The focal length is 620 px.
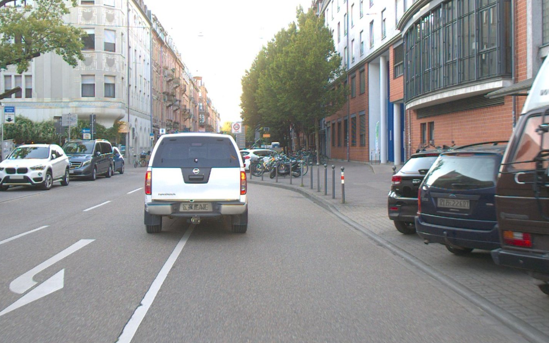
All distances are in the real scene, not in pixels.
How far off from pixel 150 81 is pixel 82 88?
23.6 metres

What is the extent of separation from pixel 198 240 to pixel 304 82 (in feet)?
114

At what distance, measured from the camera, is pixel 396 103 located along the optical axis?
124ft

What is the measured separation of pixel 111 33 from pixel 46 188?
104ft

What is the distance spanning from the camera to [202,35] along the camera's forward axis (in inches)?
1577

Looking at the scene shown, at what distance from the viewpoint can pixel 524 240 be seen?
5.87 meters

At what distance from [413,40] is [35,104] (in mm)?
33399

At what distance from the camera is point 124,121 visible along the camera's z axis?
56598mm

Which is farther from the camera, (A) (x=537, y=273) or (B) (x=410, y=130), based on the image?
(B) (x=410, y=130)

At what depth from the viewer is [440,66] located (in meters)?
25.6

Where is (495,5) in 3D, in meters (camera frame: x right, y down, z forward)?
(7.56, -5.42, 21.23)

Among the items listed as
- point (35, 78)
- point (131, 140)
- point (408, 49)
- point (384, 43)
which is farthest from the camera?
point (131, 140)

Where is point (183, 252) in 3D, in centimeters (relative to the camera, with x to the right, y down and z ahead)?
(-135, 114, 919)

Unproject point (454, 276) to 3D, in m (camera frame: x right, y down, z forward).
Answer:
(2.13, 1.18, 7.43)

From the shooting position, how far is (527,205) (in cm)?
559

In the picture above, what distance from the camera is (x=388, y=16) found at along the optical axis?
125 ft

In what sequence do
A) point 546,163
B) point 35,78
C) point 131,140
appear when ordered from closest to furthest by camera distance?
1. point 546,163
2. point 35,78
3. point 131,140

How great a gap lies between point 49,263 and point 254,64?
63.9m

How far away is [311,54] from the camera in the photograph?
4412 cm

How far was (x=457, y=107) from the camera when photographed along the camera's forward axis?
26.6 metres

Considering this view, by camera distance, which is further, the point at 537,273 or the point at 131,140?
the point at 131,140

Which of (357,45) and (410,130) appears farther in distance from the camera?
(357,45)

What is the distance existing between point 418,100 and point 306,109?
18.8 metres
